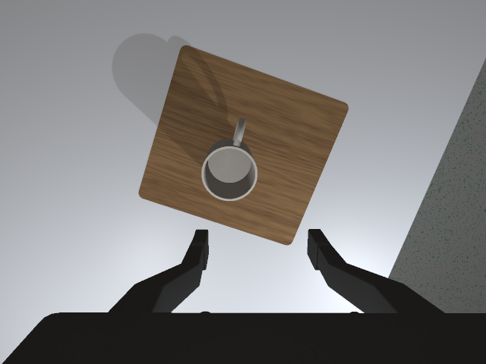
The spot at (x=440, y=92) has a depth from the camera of 52.2 cm.
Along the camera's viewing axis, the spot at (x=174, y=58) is 49.4 cm out.
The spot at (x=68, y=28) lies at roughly 47.7 cm from the camera.
